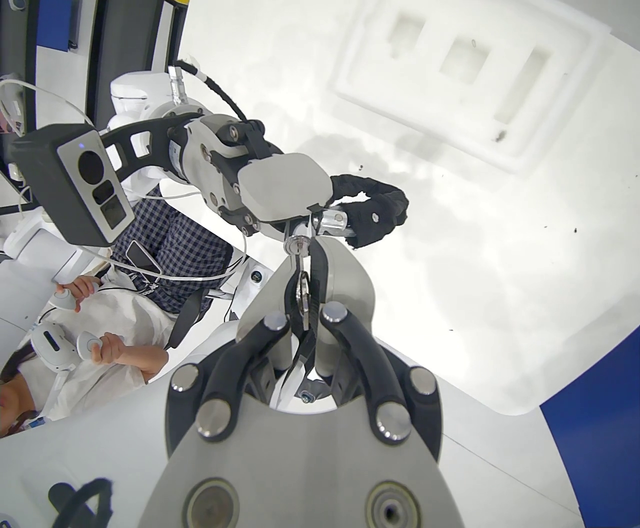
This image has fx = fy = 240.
[request] Okay, how far behind the key at x=302, y=291 does the point at x=286, y=88 sit, in centimetres?
[reply] 32 cm.
[request] depth from camera for the point at x=378, y=269
Use centimetres.
[reply] 48 cm.
[request] How far into the scene is the point at x=564, y=438, counting from the camera, in centimetres?
[reply] 37 cm.
